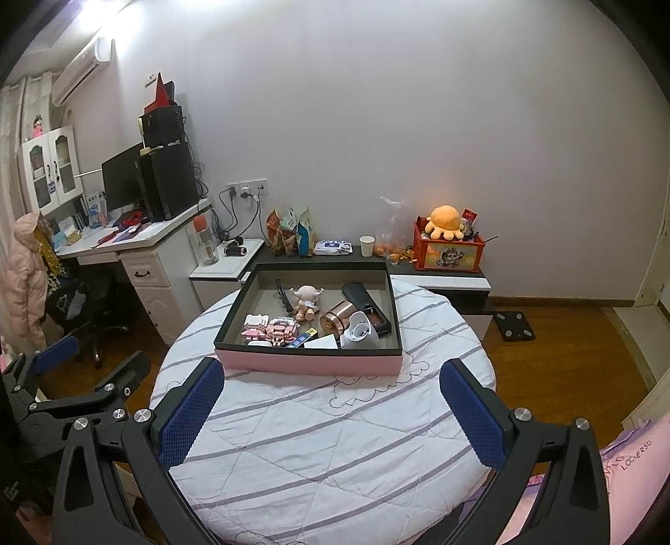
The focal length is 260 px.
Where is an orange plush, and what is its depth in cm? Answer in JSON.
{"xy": [445, 224], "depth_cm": 106.1}
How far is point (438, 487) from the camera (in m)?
0.212
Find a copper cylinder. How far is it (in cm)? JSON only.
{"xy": [336, 320], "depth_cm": 40.9}
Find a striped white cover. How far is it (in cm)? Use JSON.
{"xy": [292, 458], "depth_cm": 26.4}
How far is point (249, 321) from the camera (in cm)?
43.5
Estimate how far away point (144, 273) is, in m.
1.012
